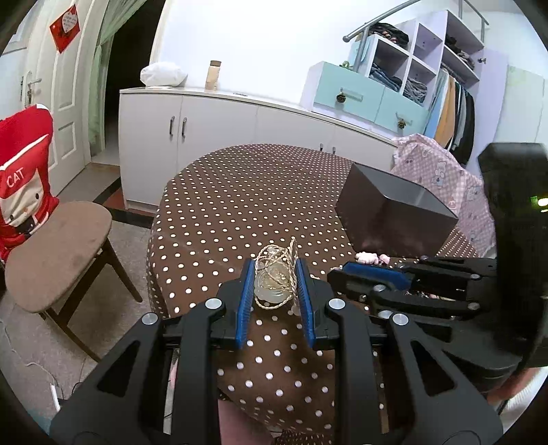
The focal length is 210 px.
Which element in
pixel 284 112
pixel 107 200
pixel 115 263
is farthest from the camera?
pixel 107 200

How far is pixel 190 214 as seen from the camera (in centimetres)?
19.4

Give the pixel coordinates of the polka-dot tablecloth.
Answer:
(239, 191)

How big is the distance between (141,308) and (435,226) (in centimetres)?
97.3

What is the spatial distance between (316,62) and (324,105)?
1.529 ft

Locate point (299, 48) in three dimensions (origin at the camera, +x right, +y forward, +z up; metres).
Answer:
(0.159, 1.080, 1.066)

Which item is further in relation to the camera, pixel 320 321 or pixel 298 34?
pixel 298 34

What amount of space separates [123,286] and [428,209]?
1074 mm

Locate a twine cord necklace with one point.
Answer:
[274, 269]

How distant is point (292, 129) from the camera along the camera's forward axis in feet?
3.14

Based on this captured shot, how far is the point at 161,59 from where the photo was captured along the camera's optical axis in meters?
1.05

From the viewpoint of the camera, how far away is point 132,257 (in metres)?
0.90

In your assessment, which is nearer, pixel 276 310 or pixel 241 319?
pixel 241 319

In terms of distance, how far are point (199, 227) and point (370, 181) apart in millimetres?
172

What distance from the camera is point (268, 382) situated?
8.7 cm

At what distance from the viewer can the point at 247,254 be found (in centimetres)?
17.0

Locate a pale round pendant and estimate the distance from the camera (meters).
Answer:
[271,288], 0.119 meters

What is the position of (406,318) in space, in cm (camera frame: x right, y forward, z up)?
(5.1, 6.3, -4.1)

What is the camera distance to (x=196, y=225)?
0.18 meters

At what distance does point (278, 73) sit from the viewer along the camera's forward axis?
3.867ft
